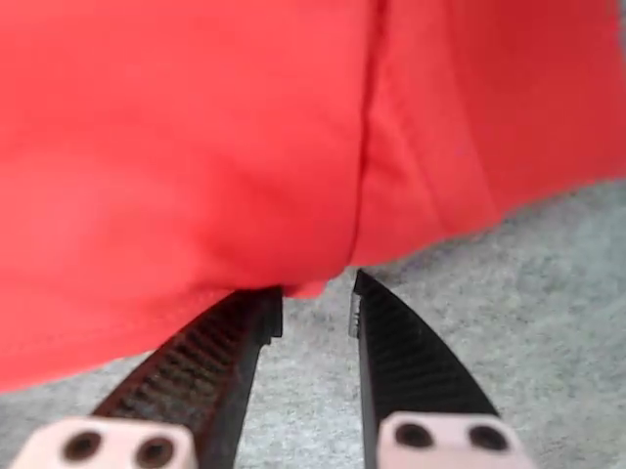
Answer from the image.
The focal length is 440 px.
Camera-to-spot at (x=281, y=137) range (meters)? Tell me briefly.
Close to 0.096 meters.

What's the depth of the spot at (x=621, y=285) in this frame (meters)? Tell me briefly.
Its depth is about 0.129 meters.

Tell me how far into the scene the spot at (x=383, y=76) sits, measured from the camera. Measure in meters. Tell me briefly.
About 0.090 meters.

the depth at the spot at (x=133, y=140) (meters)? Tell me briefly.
0.096 meters, roughly.

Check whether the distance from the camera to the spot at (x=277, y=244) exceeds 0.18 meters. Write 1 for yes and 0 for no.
0

